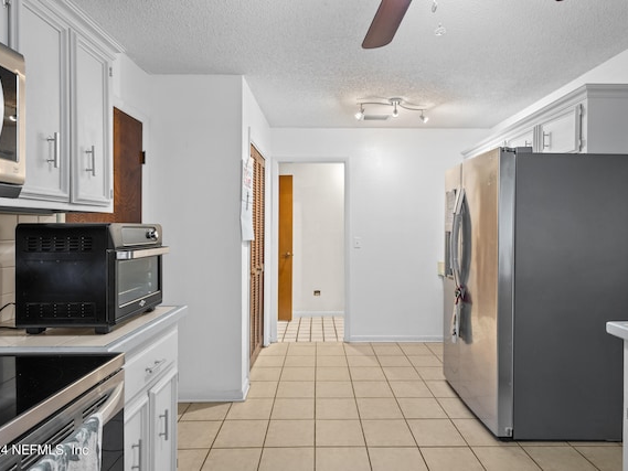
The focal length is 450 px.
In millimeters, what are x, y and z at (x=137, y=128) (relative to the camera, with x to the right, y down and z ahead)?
(-1198, -727, 3094)

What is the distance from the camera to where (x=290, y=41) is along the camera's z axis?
2712 mm

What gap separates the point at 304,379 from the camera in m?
3.71

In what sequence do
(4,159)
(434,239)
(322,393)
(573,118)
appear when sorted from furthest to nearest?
(434,239) > (322,393) > (573,118) > (4,159)

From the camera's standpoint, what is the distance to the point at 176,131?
3.28m

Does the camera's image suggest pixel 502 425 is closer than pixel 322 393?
Yes

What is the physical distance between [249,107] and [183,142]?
675mm

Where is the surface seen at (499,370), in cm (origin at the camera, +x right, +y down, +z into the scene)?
(105, 76, 255)

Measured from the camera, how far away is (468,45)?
2735mm

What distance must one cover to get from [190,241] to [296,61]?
1.46m

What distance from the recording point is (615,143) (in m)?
2.69

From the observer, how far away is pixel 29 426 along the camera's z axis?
989 mm

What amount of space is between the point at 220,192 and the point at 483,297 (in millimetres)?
1920

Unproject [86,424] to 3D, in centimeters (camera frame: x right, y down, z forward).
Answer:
(-57, 47, 115)

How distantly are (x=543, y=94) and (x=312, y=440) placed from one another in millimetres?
3192

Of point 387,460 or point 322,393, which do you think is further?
point 322,393

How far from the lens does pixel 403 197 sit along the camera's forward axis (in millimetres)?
4969

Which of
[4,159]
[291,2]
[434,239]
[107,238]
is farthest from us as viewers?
[434,239]

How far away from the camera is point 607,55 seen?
2830mm

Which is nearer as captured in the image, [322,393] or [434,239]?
[322,393]

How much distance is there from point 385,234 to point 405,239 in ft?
0.74

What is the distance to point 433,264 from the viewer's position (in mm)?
4937

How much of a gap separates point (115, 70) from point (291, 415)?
2467mm
